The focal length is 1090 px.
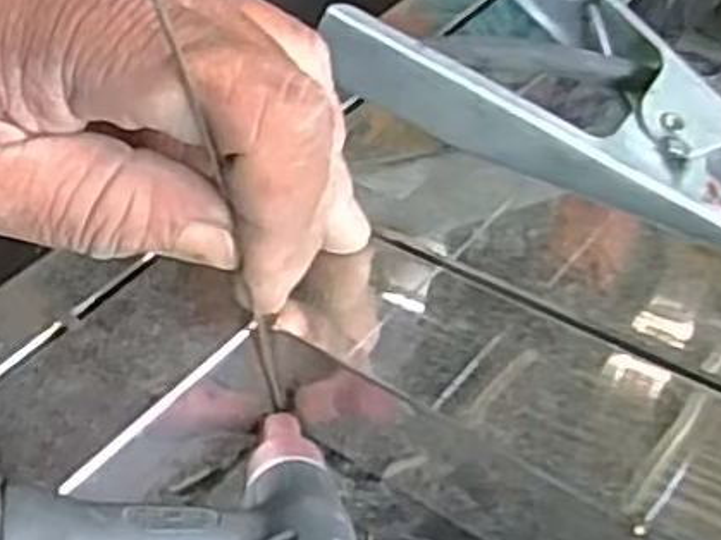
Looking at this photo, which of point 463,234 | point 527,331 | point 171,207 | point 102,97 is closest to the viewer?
point 102,97

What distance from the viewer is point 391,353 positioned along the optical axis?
0.248 m

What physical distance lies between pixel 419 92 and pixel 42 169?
0.371ft

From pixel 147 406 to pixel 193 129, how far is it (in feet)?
0.241

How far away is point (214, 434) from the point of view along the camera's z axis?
0.930 feet

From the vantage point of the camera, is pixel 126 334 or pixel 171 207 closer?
pixel 171 207

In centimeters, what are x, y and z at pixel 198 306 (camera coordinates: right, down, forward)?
(-4.0, 0.9, 27.0)

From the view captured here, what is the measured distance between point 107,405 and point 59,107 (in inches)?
2.98

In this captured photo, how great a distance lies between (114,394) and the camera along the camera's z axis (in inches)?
9.93

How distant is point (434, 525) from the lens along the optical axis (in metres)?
0.286

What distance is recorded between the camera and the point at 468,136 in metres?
0.295

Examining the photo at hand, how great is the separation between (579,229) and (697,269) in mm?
31

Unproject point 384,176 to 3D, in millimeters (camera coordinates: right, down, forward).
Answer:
(7, -26, 297)

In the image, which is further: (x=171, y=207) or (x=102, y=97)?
(x=171, y=207)

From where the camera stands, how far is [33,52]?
19.5 cm

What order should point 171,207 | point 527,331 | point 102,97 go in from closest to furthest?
point 102,97 → point 171,207 → point 527,331

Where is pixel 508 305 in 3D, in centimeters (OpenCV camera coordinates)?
(3.5, 0.8, 25.7)

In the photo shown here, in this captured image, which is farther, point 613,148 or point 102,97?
point 613,148

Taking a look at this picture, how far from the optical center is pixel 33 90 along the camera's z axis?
202mm

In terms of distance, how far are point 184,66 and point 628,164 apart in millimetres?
138

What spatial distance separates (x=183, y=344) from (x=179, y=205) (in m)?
0.047

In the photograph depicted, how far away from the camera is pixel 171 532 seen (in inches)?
8.85

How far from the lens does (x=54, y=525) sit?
0.216 meters
